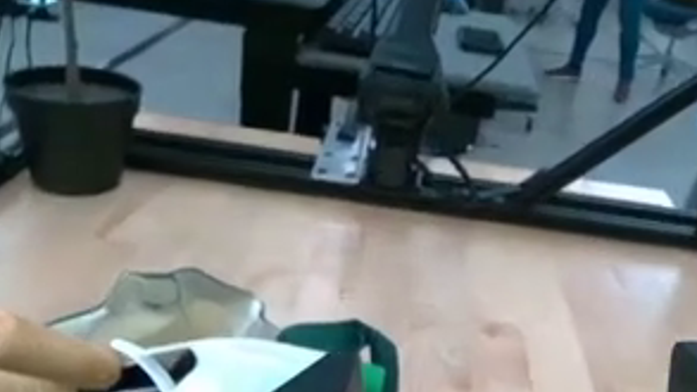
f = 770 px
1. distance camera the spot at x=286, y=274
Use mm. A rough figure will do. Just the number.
679
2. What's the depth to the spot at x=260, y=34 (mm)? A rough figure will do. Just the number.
1154
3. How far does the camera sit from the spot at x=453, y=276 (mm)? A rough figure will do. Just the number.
706
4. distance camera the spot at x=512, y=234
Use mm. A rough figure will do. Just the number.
806
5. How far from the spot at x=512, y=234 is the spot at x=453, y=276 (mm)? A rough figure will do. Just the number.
132
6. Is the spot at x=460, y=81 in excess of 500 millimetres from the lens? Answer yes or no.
yes
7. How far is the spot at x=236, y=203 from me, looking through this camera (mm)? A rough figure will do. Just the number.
799
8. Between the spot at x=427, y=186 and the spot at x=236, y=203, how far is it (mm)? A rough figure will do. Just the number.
206
